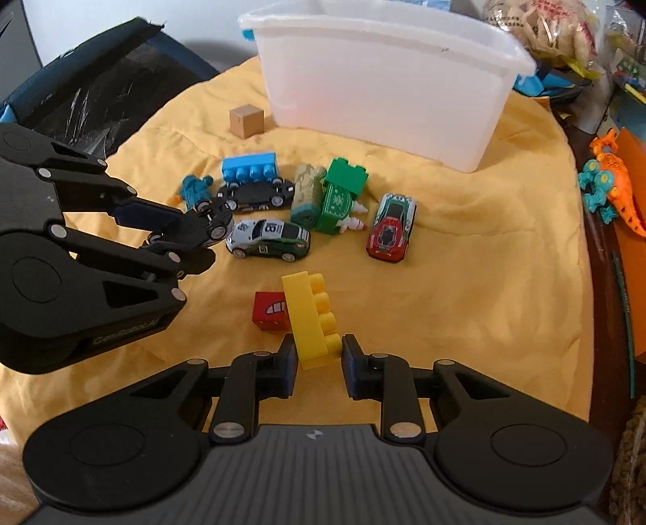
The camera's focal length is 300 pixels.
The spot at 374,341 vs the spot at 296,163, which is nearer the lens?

spot at 374,341

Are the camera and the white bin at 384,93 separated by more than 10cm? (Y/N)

Y

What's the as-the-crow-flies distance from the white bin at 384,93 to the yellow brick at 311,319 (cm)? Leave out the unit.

21.3

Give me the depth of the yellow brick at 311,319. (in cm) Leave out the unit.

13.4

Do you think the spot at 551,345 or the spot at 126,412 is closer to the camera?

spot at 126,412

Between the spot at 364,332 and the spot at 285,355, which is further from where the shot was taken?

spot at 364,332

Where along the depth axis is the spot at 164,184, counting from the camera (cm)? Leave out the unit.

26.3

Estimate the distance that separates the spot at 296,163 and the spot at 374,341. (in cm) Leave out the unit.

17.6

